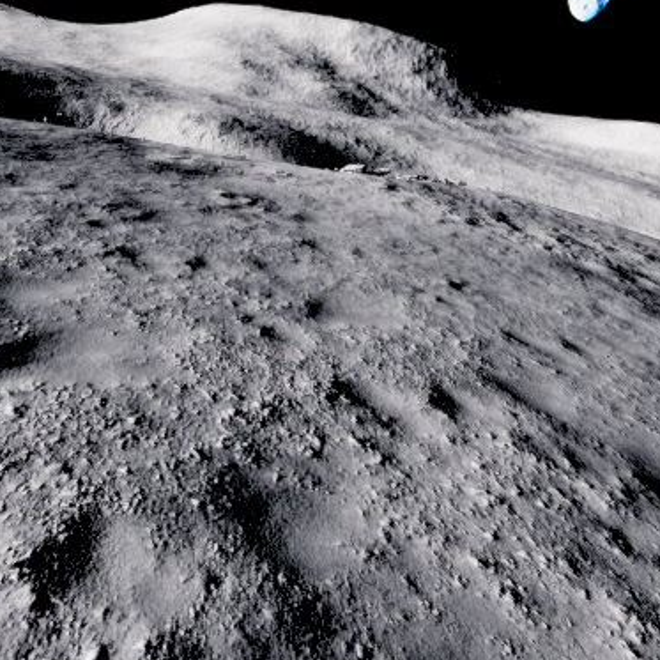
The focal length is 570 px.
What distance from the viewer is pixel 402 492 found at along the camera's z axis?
4.35 metres

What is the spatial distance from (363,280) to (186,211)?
12.8 feet

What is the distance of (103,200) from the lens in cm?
998

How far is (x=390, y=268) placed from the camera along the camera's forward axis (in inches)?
430

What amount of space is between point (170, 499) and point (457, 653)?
1763mm

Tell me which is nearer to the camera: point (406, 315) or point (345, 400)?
point (345, 400)

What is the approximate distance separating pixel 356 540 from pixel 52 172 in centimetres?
1047

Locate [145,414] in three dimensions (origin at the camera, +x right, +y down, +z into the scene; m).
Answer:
(-1.42, 0.65, 4.21)

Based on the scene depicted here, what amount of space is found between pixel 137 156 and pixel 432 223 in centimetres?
877

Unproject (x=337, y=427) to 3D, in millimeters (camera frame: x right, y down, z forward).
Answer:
(34, 828, 4961)

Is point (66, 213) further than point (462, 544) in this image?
Yes

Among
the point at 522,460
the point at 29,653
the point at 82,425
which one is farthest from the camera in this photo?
the point at 522,460

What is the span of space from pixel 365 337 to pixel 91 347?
3.43 metres

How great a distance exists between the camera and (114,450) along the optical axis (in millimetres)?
3675

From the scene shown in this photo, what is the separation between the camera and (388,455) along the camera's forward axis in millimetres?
4773

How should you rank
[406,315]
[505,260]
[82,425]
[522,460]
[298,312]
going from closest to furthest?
[82,425] → [522,460] → [298,312] → [406,315] → [505,260]

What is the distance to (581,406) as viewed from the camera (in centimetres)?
701

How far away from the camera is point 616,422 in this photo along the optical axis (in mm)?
6870

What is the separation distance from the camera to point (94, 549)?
112 inches

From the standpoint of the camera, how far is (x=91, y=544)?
288 centimetres

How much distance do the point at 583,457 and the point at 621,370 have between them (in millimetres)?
3654

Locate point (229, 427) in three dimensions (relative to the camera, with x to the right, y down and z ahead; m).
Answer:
(-0.82, 0.77, 4.46)
